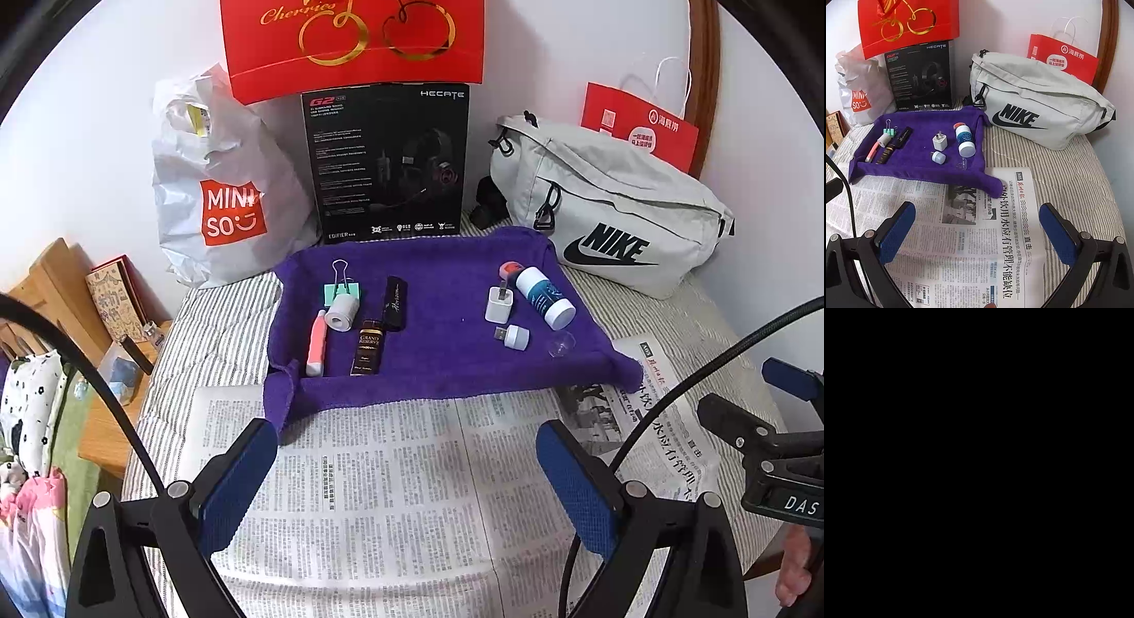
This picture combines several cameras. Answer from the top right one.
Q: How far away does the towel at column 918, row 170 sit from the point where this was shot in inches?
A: 10.3 inches
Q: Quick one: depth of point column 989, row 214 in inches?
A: 9.7 inches
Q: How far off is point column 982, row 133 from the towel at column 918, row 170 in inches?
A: 6.7 inches
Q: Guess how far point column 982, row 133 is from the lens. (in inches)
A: 13.6 inches
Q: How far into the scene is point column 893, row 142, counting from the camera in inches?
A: 13.6 inches
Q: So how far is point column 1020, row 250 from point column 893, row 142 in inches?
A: 15.2 inches
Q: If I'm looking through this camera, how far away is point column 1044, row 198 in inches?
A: 10.5 inches
